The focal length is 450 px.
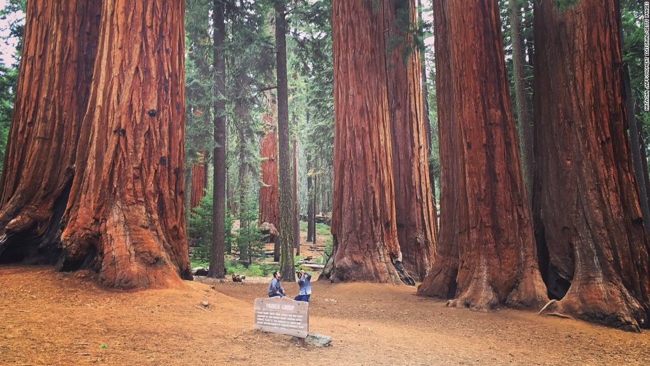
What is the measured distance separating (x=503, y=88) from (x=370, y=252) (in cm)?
521

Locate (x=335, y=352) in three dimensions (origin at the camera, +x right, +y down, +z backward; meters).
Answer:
(0.12, 1.81, -4.81)

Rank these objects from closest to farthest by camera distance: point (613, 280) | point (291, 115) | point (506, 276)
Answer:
point (613, 280), point (506, 276), point (291, 115)

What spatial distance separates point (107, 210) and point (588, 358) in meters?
6.56

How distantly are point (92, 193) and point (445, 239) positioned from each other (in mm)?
6703

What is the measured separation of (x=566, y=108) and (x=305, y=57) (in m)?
10.8

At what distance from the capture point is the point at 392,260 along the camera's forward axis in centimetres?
1191

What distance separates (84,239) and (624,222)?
26.5 feet

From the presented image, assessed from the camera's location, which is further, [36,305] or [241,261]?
[241,261]

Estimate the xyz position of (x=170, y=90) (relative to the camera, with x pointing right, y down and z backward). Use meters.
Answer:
(-2.60, -1.55, -7.55)

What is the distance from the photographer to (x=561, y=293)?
296 inches

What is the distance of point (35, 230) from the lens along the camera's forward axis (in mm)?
7164

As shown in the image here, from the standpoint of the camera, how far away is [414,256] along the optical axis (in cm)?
1289

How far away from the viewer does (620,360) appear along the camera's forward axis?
5055mm

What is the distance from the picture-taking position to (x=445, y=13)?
1091 cm

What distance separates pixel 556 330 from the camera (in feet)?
20.1

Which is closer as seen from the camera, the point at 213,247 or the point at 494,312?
the point at 494,312

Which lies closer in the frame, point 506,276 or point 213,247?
point 506,276

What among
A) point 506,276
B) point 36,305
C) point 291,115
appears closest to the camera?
point 36,305

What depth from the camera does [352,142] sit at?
1221cm

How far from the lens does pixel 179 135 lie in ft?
25.2

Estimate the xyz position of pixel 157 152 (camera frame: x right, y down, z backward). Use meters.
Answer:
(-2.67, -0.48, -7.15)

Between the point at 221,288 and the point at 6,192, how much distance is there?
4638 mm
